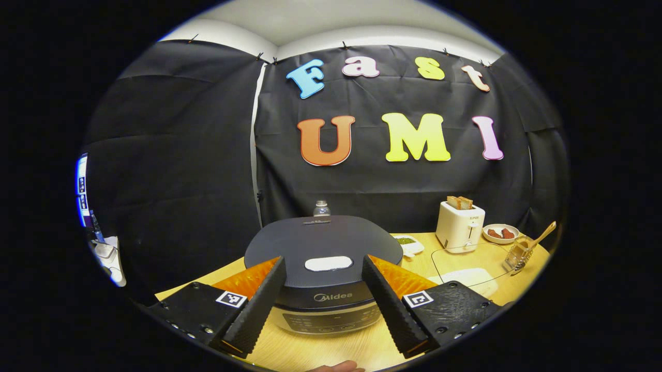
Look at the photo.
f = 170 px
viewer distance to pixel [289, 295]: 0.119 m
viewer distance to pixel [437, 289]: 0.062 m
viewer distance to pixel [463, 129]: 0.581 m
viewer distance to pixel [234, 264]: 0.387 m
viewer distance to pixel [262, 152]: 0.882 m
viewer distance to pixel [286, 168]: 0.855 m
